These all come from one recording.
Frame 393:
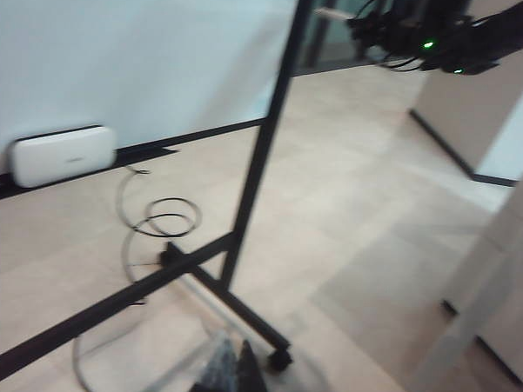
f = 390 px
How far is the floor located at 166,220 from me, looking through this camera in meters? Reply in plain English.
Around 1.56 m.
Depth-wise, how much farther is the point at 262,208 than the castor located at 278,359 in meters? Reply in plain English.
It's 0.67 m deeper.
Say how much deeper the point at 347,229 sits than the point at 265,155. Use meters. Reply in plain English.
0.84 m behind.
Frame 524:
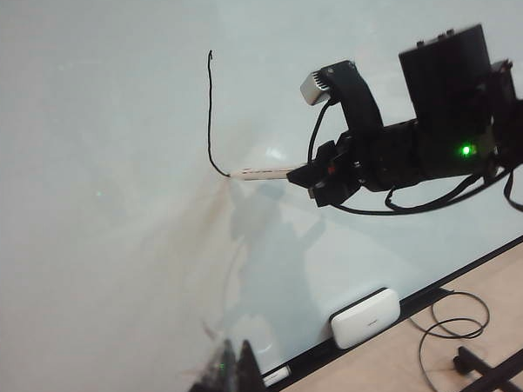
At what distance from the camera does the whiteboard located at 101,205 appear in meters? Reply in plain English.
Around 0.47 m.
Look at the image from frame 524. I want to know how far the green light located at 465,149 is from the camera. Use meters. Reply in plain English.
0.29 m or so.
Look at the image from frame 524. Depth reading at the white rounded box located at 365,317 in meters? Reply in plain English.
0.65 m from the camera.
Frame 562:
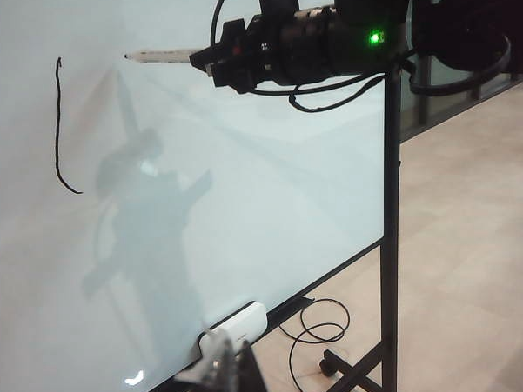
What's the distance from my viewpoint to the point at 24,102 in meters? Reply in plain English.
Its depth is about 0.43 m.
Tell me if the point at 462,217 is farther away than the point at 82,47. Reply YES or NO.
YES
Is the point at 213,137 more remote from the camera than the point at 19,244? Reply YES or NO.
YES
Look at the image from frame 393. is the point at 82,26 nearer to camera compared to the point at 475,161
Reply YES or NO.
YES
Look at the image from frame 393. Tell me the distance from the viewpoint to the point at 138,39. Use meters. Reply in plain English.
Around 0.54 m.
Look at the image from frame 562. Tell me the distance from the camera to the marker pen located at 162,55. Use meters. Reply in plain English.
Looks like 0.43 m.
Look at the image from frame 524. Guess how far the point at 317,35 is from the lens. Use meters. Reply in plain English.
The camera is 0.51 m from the point at 317,35.
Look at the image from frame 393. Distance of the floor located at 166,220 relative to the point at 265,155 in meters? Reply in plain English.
Just about 0.75 m.
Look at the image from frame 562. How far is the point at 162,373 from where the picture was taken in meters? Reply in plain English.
Maybe 0.63 m.
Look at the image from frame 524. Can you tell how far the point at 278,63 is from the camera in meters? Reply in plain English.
The depth is 0.50 m.
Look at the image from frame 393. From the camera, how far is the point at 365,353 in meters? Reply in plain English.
Close to 1.24 m.
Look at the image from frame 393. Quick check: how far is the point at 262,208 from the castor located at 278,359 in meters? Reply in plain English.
About 0.78 m apart.
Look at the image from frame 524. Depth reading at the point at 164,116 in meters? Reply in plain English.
Roughly 0.47 m.
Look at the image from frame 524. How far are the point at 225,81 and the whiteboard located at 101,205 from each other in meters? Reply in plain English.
It's about 0.21 m.
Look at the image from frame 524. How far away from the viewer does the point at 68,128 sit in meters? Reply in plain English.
0.44 m from the camera.
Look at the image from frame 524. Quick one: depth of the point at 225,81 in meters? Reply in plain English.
The point at 225,81 sits about 0.49 m away.
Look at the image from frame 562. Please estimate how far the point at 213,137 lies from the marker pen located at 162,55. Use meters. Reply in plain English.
Around 0.17 m.
